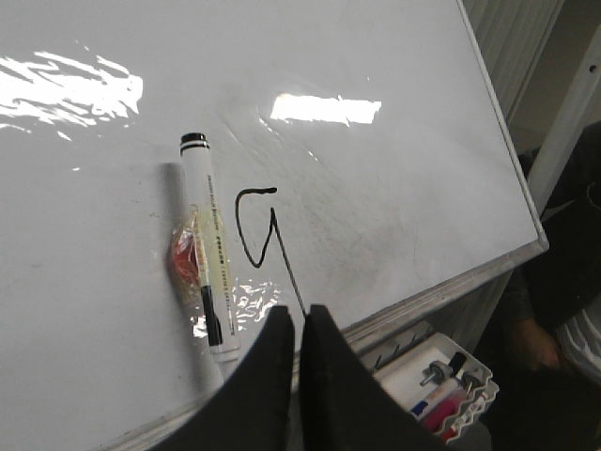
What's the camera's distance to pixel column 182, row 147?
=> 24.4 centimeters.
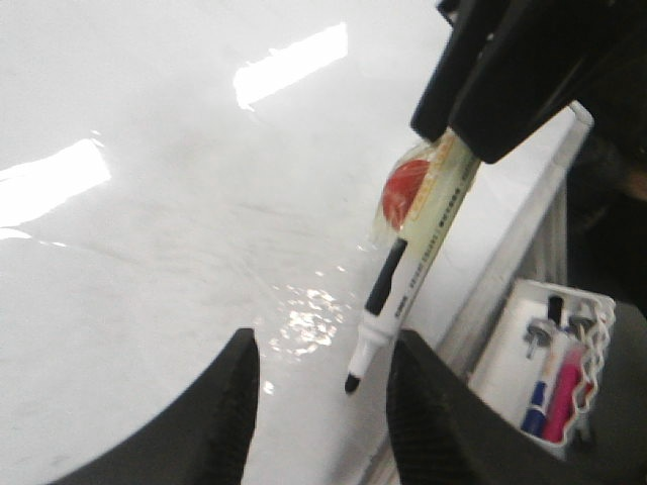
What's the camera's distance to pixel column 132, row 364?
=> 20.6 centimeters.
